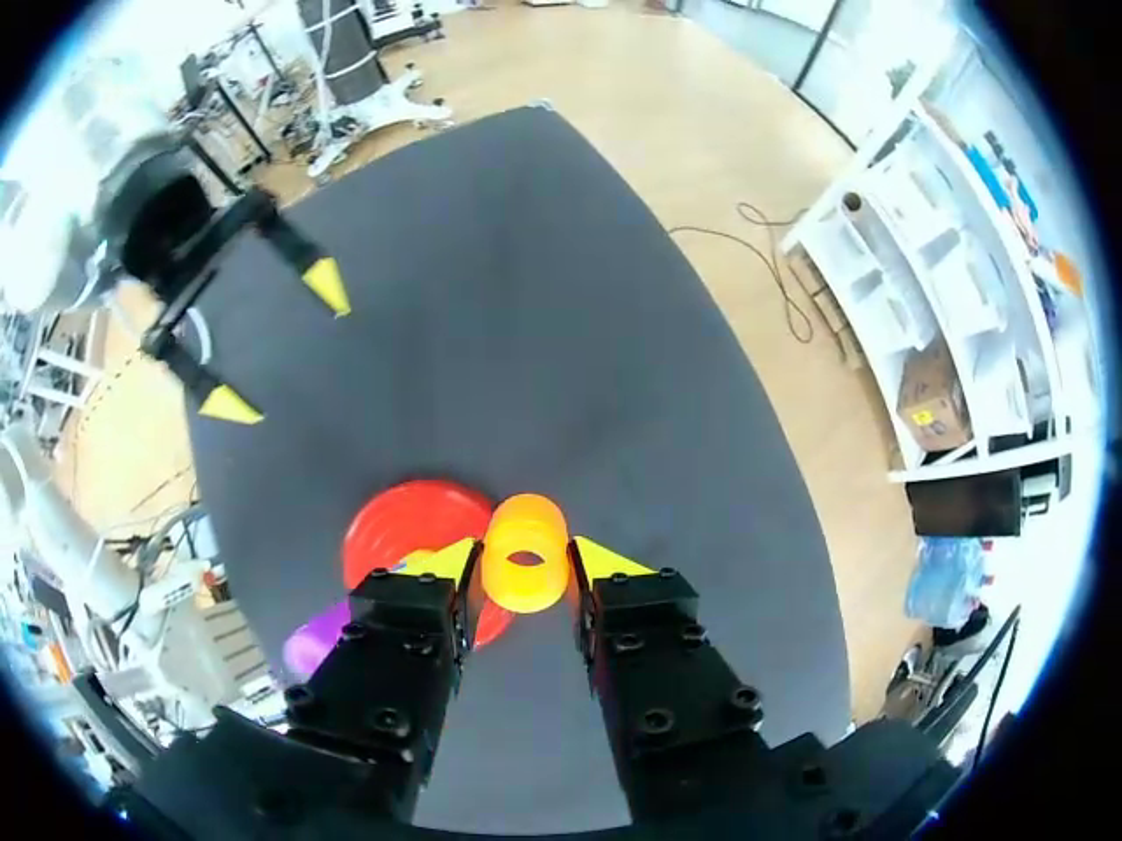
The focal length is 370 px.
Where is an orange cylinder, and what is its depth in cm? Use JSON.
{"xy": [523, 551], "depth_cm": 11.9}
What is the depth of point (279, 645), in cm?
29.2
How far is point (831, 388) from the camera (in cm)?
108.3
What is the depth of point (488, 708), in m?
0.287
